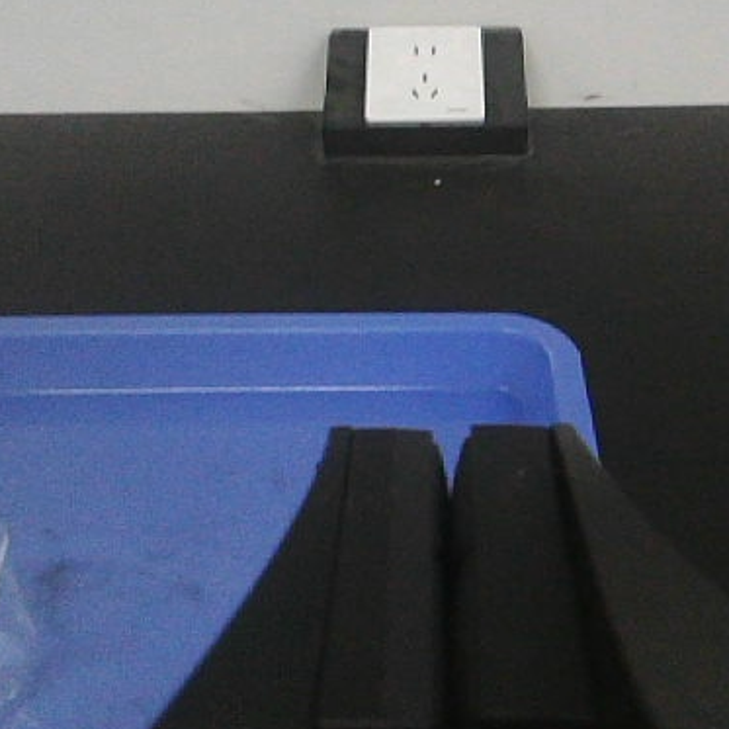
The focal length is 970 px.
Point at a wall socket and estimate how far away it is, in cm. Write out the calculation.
Pixel: (425, 69)
Edges: (366, 75), (483, 75)
Apparent size = 483 − 366 = 117 px
Actual size ≈ 8.5 cm
Distance from the camera = focal length × actual size / apparent size = 970 × 8.5 / 117 = 70.5 cm
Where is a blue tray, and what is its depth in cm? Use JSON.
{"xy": [143, 448], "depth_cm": 43.4}
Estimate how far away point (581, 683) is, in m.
0.076
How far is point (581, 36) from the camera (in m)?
0.741
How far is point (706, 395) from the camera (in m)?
0.463
